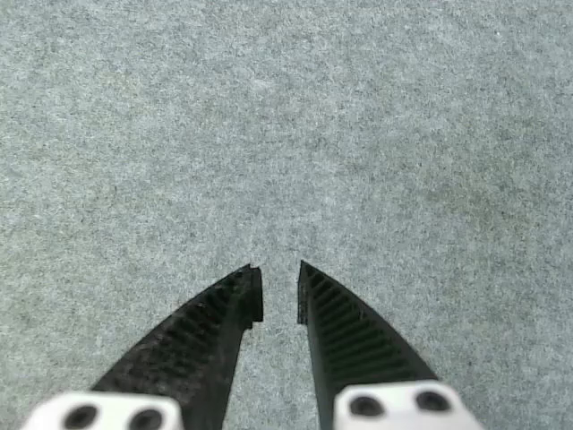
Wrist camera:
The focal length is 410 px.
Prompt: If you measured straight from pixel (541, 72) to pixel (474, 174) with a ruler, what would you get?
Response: Around 78 mm, point to point.

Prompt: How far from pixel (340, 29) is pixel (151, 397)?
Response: 258 mm or so.

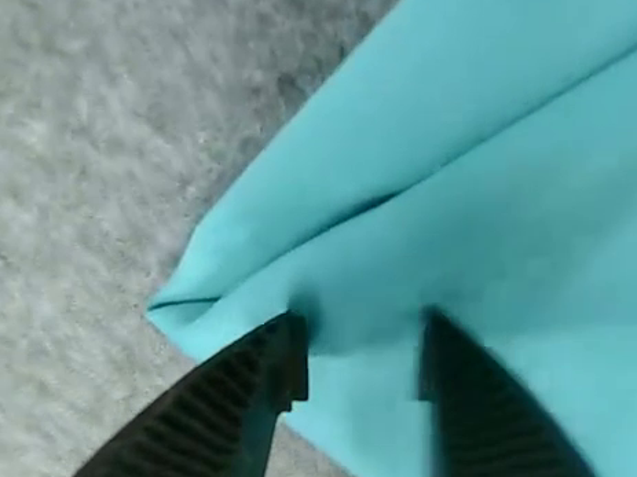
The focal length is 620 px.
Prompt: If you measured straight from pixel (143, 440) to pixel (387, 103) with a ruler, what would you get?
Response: Around 76 mm, point to point.

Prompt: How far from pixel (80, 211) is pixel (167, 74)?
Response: 39 mm or so.

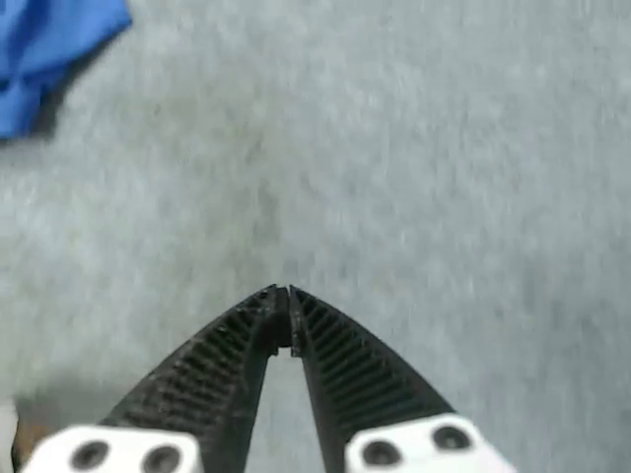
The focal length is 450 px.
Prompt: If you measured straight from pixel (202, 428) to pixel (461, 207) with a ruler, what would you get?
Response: Around 259 mm, point to point.

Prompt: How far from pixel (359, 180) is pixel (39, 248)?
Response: 242 mm or so.

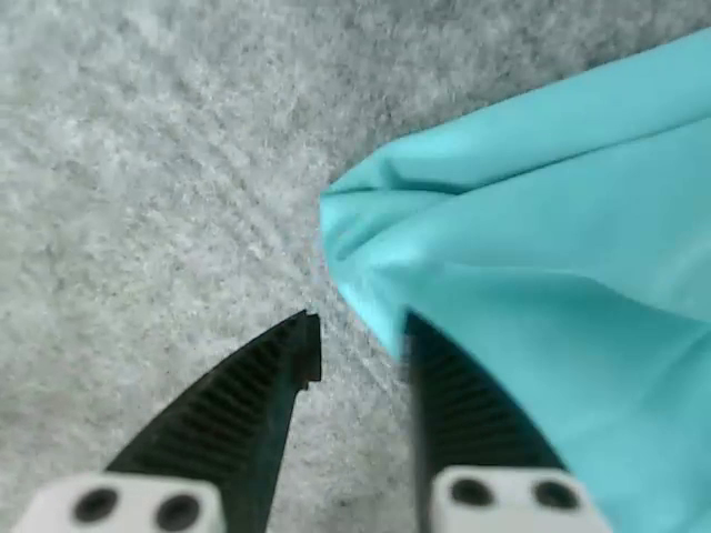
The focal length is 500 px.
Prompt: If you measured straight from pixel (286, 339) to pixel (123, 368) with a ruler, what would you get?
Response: Around 101 mm, point to point.

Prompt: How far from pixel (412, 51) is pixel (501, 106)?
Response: 27 mm or so.

